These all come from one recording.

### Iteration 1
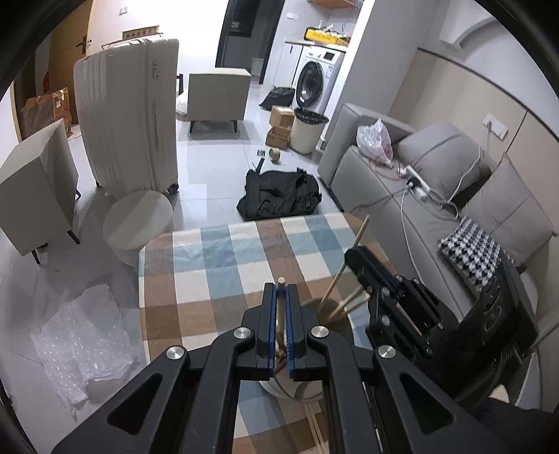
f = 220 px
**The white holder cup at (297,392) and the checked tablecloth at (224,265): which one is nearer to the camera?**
white holder cup

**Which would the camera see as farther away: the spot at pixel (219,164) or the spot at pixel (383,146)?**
spot at pixel (219,164)

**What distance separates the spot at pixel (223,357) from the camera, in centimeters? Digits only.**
6.3

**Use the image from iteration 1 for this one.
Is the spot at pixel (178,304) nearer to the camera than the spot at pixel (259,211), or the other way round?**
spot at pixel (178,304)

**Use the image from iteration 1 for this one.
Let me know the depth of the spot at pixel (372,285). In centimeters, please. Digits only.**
15.0


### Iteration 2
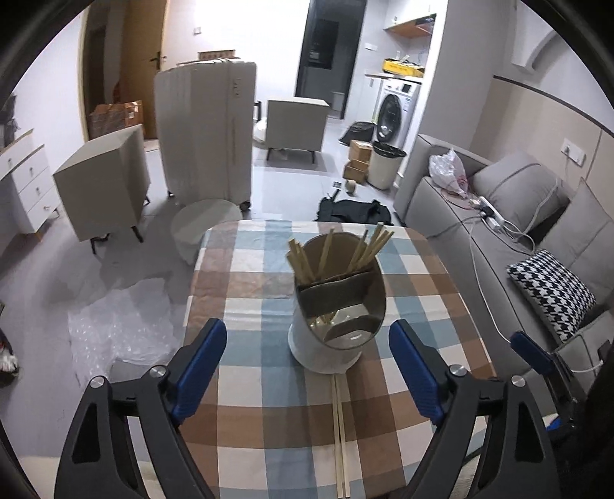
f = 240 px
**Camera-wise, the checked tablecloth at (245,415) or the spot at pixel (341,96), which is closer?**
checked tablecloth at (245,415)

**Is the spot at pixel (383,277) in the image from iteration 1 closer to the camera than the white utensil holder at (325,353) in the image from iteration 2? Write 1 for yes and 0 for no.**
1

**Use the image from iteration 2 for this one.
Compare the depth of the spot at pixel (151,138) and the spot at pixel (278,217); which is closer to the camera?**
spot at pixel (278,217)

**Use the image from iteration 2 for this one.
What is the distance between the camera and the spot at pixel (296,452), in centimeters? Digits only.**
23.9

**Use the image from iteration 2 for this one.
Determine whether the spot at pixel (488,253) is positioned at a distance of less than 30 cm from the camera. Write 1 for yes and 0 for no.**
0

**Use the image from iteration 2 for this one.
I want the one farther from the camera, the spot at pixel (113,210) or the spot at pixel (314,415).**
spot at pixel (113,210)

